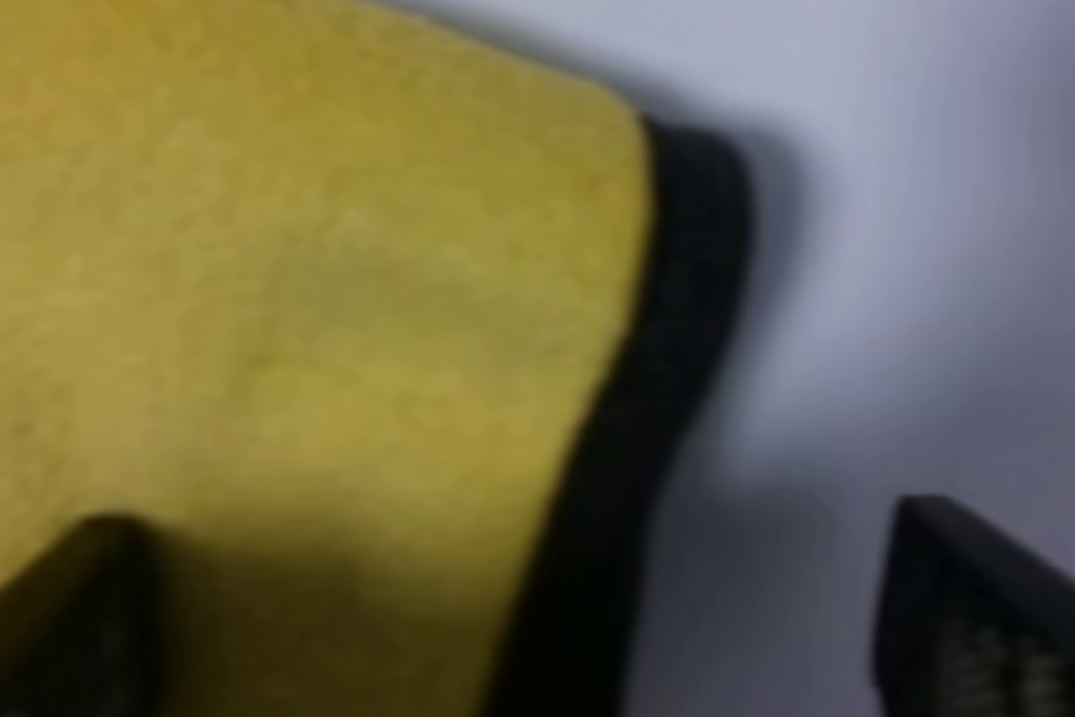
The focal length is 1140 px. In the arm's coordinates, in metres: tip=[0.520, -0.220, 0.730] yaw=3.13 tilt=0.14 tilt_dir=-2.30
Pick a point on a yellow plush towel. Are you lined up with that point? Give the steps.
Yellow plush towel: at (248, 263)
Spot straight below the gripper: (509, 592)
Gap right in the picture ≈ -0.024 m
Gap up in the picture ≈ 0.040 m
Picture right, in the arm's axes = (cos(yaw), sin(yaw)) = (cos(3.13), sin(3.13)) = (-1.000, 0.012)
Picture up, in the arm's axes = (-sin(yaw), cos(yaw)) = (-0.012, -1.000)
Move = gap right × picture right + gap up × picture up = -0.024 × (-1.000, 0.012) + 0.040 × (-0.012, -1.000) = (0.024, -0.040) m
New position = tip + move = (0.520, -0.220) + (0.024, -0.040) = (0.544, -0.260) m
Length of the move = √(0.024² + (-0.040)²) = 0.047 m
Lined up (within 0.02 m)? 0.047 ≥ 0.02, so no
